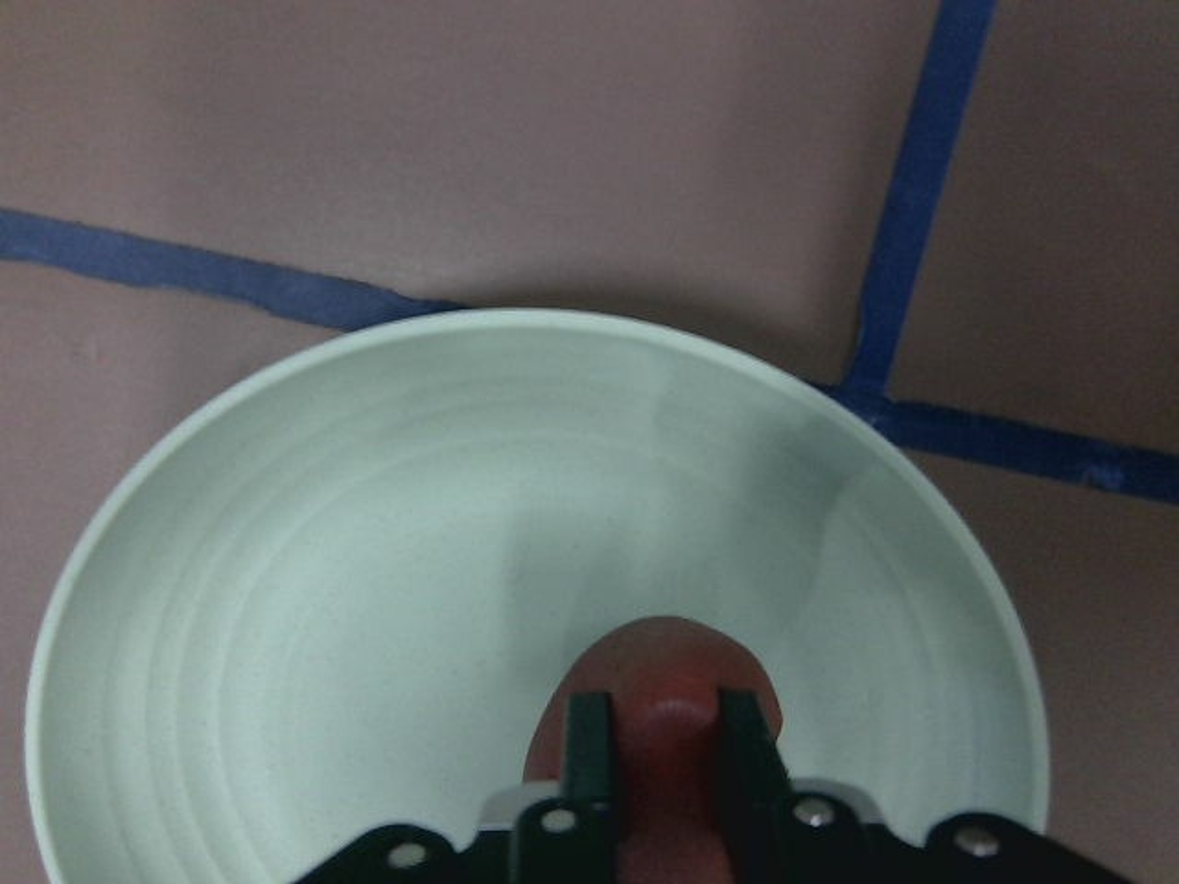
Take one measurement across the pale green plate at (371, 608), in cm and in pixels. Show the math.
Actual size ≈ 17.5 cm
Edges: (45, 619), (986, 556)
Size in the image = sqrt((986 - 45)^2 + (619 - 556)^2) = 943 px
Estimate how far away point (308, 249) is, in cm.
16.9
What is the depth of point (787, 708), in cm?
18.5
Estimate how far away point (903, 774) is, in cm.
18.2
